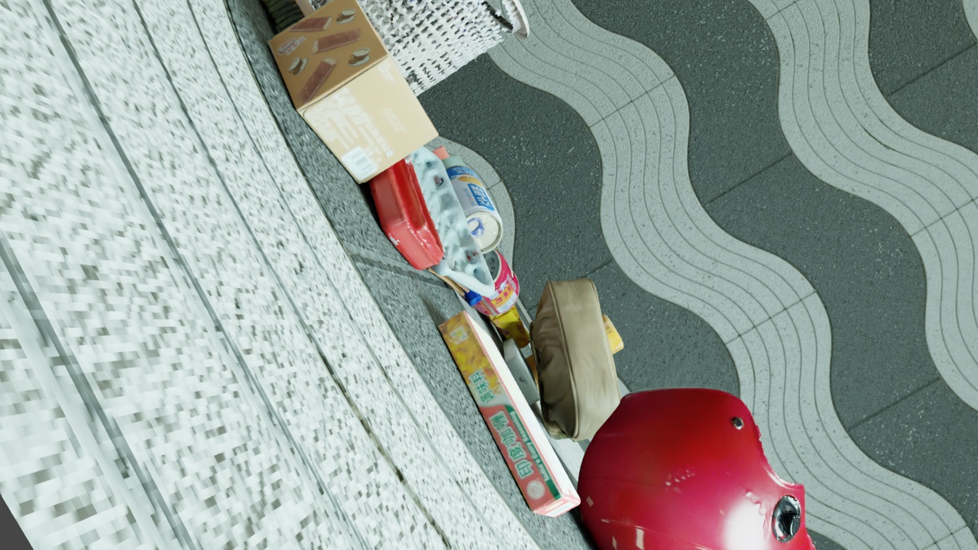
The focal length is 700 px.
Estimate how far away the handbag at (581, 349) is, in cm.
88.6
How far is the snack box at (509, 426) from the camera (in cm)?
53.3
